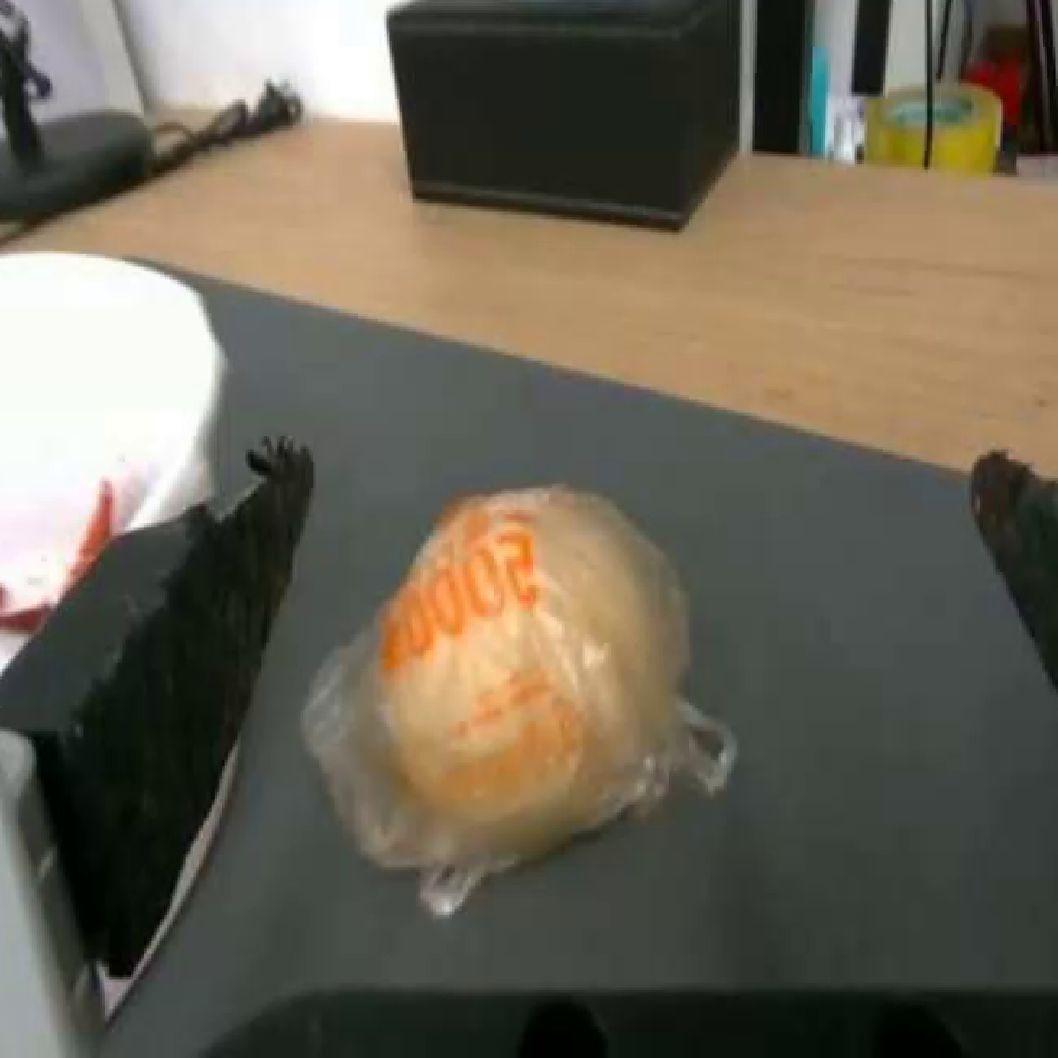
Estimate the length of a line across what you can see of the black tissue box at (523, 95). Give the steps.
Physical size ≈ 22.0 cm
Endpoints: (399, 95), (738, 95)
Size in the image = 738 - 399 = 339 px
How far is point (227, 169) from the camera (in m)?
0.632
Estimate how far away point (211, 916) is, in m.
0.211
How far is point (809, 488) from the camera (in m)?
0.299
